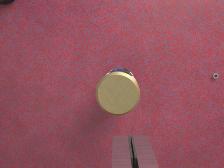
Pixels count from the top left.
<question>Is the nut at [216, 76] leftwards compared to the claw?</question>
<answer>no</answer>
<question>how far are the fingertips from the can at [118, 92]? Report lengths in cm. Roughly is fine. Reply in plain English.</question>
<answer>The can at [118, 92] is located 11 cm from the end effector's fingertips.</answer>
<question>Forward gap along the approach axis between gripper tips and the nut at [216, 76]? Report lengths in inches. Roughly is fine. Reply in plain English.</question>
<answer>Only counting the approach direction, the nut at [216, 76] is forward of the fingertip plane by 9 in.</answer>
